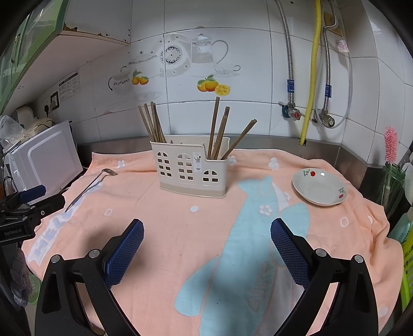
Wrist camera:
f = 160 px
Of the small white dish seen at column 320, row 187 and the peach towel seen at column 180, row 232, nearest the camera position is the peach towel.
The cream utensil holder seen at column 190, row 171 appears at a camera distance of 38.5 centimetres.
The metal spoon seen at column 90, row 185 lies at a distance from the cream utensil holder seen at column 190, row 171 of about 36.5 centimetres.
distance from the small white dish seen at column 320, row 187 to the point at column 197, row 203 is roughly 37.8 centimetres
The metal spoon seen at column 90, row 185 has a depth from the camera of 44.1 centimetres.
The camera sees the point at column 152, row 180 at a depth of 49.0 centimetres.
